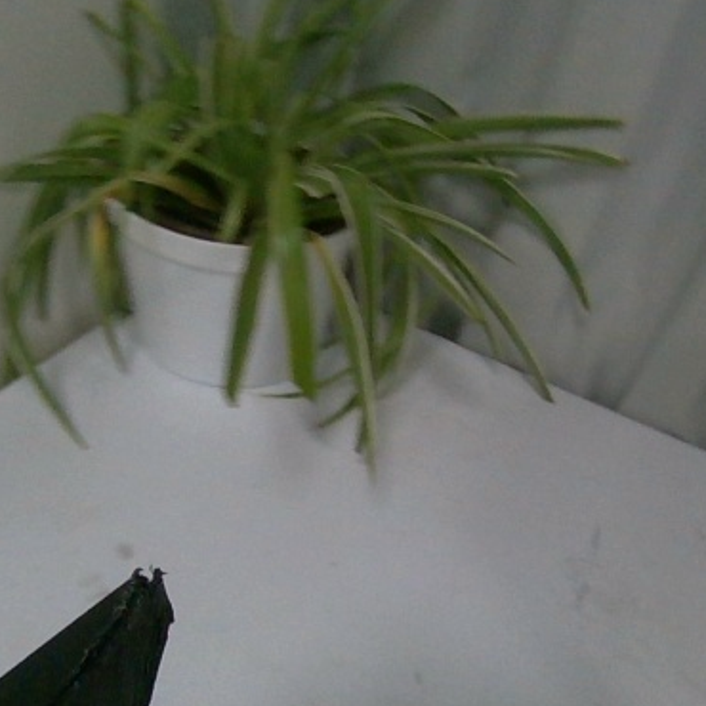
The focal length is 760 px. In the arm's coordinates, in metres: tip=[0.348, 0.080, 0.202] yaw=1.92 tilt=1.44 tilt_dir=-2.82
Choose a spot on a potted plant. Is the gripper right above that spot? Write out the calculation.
Potted plant: at (258, 237)
Going straight down, the gripper lands: below the image
Offset right in the image ~ -0.060 m
Offset up in the image ~ 0.315 m
Image right, in the arm's axes = (cos(yaw), sin(yaw)) = (cos(1.92), sin(1.92)) = (-0.342, 0.940)
Image up, in the arm's axes = (-sin(yaw), cos(yaw)) = (-0.940, -0.342)
Move = offset right * image right + offset up * image up = -0.060 * (-0.342, 0.940) + 0.315 * (-0.940, -0.342) = (-0.276, -0.164) m
New position = tip + move = (0.348, 0.080) + (-0.276, -0.164) = (0.072, -0.084) m
Distance to move = sqrt((-0.276)**2 + (-0.164)**2) = 0.321 m
Lined up (within 0.02 m)? 0.321 >= 0.02, so no
